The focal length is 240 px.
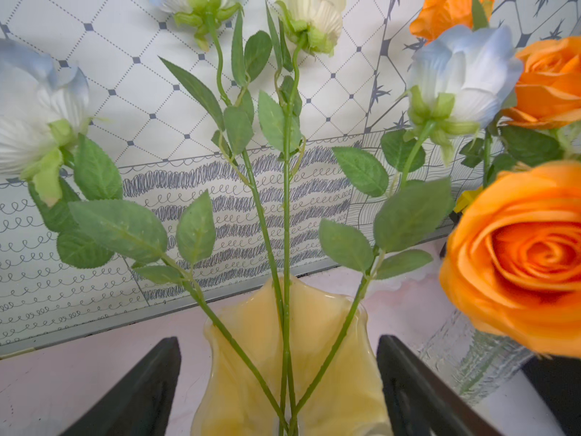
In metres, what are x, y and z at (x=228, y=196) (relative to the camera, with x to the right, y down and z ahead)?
(-0.101, -0.033, 0.388)

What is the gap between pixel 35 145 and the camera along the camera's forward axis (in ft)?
0.421

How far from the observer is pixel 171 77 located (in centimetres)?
27.3

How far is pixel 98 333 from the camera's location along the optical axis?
42.2 centimetres

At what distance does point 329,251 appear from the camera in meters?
0.183

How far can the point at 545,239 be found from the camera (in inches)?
3.78

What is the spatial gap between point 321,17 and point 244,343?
273mm

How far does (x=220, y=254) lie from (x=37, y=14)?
356 mm

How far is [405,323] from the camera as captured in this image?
453mm

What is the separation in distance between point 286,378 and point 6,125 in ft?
0.908

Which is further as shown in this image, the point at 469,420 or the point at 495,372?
the point at 495,372

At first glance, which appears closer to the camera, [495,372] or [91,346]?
[495,372]

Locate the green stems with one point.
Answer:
[287,264]

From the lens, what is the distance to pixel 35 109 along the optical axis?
0.125 metres

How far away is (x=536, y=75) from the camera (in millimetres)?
186

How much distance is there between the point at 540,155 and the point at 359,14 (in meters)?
0.243

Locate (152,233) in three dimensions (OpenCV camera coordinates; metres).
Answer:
(-0.094, 0.009, 0.161)

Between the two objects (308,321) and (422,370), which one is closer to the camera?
(422,370)
